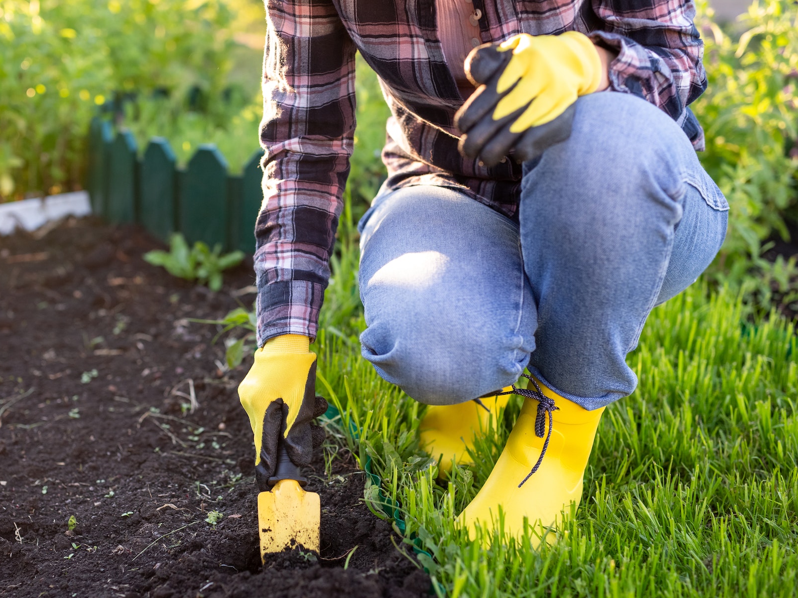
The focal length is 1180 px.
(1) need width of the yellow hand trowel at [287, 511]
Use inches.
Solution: It's about 3.0 in across.
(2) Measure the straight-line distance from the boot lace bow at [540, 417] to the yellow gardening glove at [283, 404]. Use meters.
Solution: Best guess: 0.336 m.
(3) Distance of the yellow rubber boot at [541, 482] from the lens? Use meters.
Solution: Somewhere near 1.527 m.
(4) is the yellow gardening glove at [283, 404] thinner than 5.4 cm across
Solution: No.
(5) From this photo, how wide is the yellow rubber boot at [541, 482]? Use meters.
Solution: roughly 0.117 m
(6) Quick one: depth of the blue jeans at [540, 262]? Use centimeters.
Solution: Roughly 144.9 cm from the viewpoint.
